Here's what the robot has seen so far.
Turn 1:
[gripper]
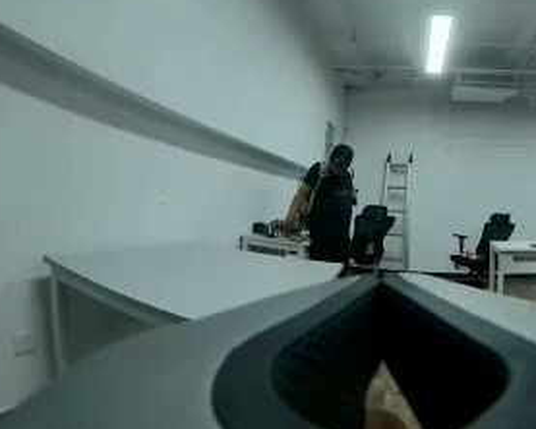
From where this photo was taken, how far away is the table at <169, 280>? 1.14m
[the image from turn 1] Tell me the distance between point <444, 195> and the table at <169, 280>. 3.89m
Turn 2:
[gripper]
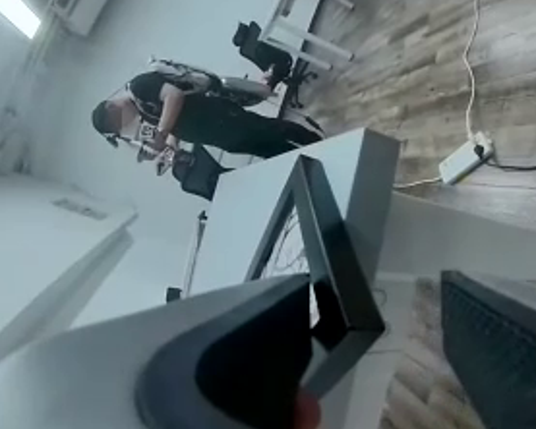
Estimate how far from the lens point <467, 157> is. 0.88m
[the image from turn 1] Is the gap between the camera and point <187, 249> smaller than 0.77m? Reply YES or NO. NO
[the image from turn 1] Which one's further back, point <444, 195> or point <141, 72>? Point <444, 195>
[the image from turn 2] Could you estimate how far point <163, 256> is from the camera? 2.95m
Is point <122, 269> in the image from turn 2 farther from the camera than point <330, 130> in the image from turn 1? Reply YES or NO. NO
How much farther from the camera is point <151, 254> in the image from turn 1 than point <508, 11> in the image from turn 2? 0.85m
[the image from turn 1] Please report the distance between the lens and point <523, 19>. 1.83m
